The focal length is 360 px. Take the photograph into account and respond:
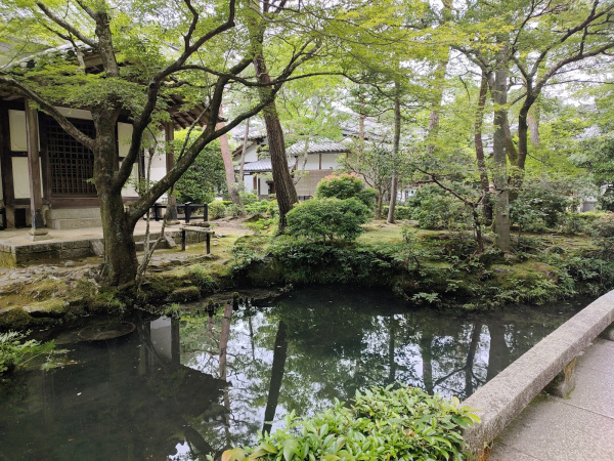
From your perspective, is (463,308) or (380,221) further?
(380,221)

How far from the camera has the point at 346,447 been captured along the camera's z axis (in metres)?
1.56

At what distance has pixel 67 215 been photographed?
9.73 meters

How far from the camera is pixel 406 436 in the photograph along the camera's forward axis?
1633 mm

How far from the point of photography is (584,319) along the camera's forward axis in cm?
312

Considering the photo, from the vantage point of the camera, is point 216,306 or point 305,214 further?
point 305,214

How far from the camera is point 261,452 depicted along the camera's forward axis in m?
1.52

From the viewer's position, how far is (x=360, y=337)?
592 cm

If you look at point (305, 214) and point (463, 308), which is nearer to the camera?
point (463, 308)

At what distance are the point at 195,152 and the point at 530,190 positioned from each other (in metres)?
7.37

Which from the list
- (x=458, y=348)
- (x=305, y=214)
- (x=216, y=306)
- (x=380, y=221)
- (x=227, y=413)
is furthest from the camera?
(x=380, y=221)

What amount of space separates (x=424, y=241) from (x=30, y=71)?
354 inches

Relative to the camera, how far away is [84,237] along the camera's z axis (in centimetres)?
794

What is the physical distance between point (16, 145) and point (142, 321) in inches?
267

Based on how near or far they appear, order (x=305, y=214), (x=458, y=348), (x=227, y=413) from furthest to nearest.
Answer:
(x=305, y=214), (x=458, y=348), (x=227, y=413)

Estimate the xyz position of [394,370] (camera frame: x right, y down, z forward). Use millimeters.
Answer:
(1206, 1925, 4898)

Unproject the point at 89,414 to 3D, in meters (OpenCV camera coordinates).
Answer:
(-2.24, 1.89, 3.66)

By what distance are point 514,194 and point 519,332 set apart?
4.97 m

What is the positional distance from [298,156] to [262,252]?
40.2 feet

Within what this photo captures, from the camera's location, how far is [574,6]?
748 cm

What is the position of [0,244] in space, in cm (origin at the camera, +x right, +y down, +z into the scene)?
(-610, 28, 708)

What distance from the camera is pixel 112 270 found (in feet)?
21.2

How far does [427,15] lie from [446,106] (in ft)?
6.66
